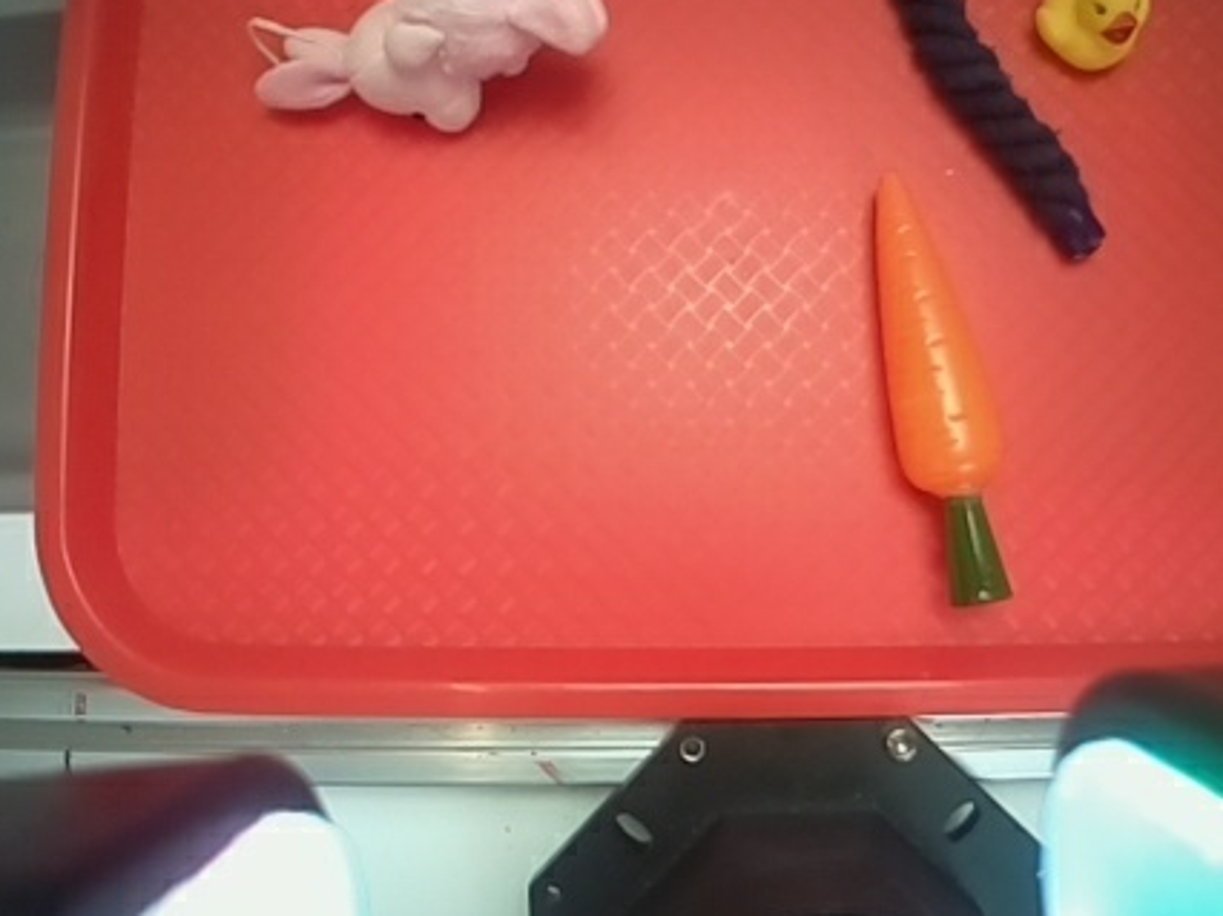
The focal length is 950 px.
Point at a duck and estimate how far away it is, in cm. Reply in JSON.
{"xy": [1092, 15], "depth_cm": 27.8}
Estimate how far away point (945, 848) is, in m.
0.261
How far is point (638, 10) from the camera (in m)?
0.296
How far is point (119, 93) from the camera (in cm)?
28.8
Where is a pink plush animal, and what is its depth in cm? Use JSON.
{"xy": [434, 38], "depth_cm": 25.7}
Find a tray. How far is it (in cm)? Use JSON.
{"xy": [564, 498], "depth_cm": 28.6}
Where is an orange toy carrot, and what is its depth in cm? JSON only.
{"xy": [934, 380], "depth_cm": 26.9}
